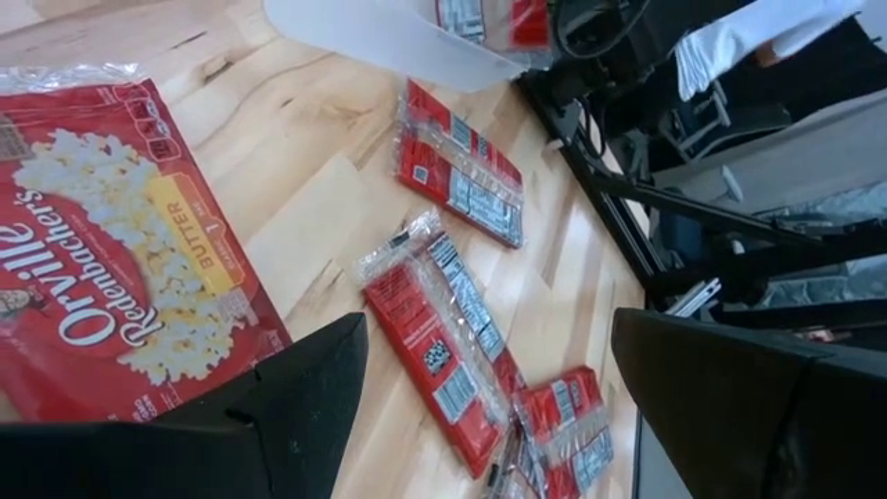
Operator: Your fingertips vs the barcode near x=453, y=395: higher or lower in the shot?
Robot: In the shot, the fingertips appear higher than the barcode near x=453, y=395.
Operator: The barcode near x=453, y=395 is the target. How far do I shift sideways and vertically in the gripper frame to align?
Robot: The sideways and vertical offset from the gripper's axis to the barcode near x=453, y=395 is 0.6 cm to the left and 15.5 cm down.
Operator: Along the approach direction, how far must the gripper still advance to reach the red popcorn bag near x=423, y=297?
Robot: Estimated 21.1 cm.
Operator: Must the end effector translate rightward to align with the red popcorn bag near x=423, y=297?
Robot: no
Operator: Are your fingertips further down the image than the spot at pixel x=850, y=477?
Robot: No.
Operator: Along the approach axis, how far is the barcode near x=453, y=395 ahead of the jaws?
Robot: Still 17.9 cm.
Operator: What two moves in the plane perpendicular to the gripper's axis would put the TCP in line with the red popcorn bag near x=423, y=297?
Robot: The gripper should go 2.9 cm to the left and 9.0 cm down.
